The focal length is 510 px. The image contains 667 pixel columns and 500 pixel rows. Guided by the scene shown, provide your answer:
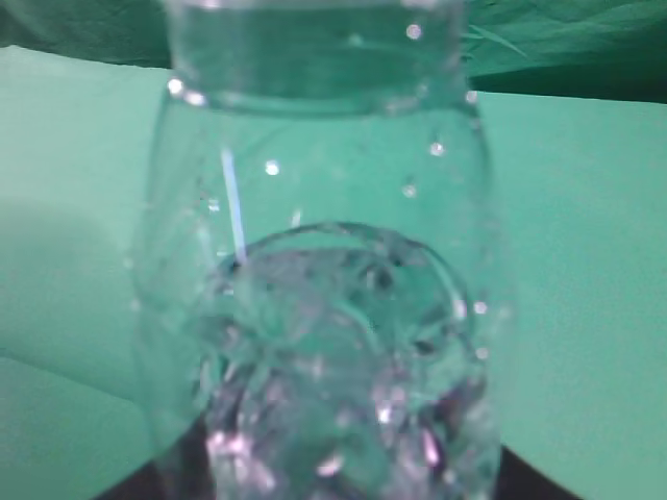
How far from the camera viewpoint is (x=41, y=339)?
244mm

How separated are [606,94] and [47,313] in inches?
16.54

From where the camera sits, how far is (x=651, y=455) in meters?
0.164

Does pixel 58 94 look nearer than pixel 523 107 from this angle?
No

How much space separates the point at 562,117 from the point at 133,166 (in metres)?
0.320

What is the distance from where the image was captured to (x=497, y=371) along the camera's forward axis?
0.200 metres

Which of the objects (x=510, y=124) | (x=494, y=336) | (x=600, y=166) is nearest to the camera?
(x=494, y=336)

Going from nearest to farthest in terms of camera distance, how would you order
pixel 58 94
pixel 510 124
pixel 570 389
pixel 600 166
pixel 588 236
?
pixel 570 389, pixel 588 236, pixel 600 166, pixel 510 124, pixel 58 94

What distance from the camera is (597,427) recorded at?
17.4 centimetres

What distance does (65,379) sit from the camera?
0.727 feet

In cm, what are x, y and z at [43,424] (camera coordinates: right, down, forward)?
(-11.6, 7.6, 20.3)

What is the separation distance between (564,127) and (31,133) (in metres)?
0.428

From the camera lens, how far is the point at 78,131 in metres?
0.438

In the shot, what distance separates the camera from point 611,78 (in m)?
0.405

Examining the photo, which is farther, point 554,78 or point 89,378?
point 554,78

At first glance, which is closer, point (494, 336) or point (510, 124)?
point (494, 336)

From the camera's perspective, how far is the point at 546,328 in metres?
0.213

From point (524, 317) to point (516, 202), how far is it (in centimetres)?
9.5

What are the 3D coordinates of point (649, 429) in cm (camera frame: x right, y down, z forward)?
(10.4, 6.6, 17.1)

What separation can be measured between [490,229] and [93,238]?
0.233 m

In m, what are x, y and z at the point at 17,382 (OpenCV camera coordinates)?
(-0.138, 0.065, 0.223)

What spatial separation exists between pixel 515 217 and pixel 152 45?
461 millimetres

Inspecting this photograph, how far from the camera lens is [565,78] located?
16.54 inches
